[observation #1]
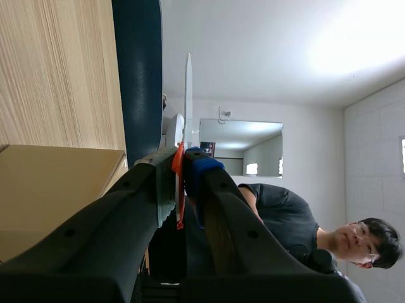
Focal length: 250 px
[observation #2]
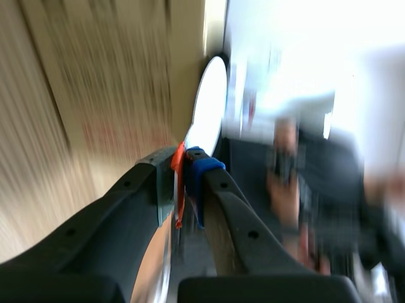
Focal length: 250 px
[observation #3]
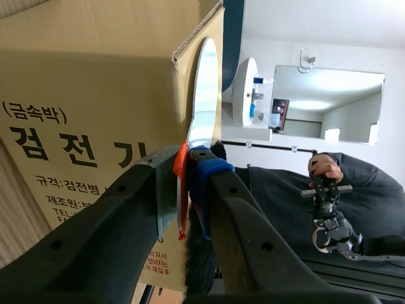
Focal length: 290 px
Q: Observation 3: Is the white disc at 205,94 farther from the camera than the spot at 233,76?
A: No.
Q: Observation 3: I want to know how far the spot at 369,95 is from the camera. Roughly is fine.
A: Looks like 2.4 m.
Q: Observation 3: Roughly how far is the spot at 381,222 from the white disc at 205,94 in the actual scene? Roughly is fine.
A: approx 0.9 m
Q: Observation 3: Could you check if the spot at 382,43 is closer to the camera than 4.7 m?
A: Yes.
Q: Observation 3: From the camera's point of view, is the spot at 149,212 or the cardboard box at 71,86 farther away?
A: The cardboard box at 71,86, I'd say.
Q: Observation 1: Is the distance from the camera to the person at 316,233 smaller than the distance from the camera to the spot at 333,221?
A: Yes.
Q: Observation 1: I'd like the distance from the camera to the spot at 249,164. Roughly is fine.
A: 3.0 m, roughly.
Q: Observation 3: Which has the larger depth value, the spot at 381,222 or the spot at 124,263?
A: The spot at 381,222 is further away.
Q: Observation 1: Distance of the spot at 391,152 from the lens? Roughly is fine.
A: 2.0 m.
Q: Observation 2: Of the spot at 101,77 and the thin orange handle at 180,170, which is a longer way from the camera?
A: The spot at 101,77, by depth.
